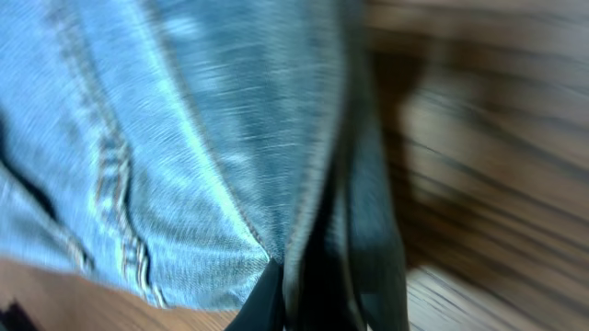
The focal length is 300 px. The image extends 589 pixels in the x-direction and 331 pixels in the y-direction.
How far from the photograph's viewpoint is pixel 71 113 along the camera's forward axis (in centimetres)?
16.3

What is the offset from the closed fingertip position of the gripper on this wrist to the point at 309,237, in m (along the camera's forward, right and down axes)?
(0.008, 0.006, -0.009)

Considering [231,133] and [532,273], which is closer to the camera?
[532,273]

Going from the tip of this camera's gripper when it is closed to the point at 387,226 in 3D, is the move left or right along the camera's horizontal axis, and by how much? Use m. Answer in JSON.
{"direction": "right", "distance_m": 0.031}

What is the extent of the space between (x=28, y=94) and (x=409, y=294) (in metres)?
0.23

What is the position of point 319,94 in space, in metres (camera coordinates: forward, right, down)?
(0.096, 0.009, -0.023)

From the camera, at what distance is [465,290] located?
9.0 centimetres

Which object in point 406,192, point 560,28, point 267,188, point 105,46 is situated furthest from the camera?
point 105,46

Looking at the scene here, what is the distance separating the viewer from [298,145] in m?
0.10

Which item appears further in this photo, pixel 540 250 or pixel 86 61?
pixel 86 61

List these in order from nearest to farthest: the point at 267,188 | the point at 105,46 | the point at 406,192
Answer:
the point at 406,192 → the point at 267,188 → the point at 105,46

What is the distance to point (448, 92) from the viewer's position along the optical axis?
80mm

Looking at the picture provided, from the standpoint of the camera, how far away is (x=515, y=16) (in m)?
0.07

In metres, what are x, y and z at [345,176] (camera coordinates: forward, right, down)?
(0.096, 0.017, 0.004)

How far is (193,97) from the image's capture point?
12.0cm

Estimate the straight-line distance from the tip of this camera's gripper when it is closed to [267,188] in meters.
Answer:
0.03

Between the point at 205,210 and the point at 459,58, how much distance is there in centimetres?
11.0

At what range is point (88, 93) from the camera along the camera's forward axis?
0.15m

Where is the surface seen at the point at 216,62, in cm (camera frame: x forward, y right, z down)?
(11.1, -2.8, -3.8)

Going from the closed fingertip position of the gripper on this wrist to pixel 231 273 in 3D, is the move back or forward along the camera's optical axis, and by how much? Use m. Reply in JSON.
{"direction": "forward", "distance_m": 0.037}

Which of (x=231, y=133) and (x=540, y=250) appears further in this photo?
(x=231, y=133)

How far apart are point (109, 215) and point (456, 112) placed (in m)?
0.18

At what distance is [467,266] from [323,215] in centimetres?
4.5

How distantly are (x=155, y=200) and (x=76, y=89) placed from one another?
74mm

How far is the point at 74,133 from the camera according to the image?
0.17 m

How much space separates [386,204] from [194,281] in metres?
0.10

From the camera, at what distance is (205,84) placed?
0.12m
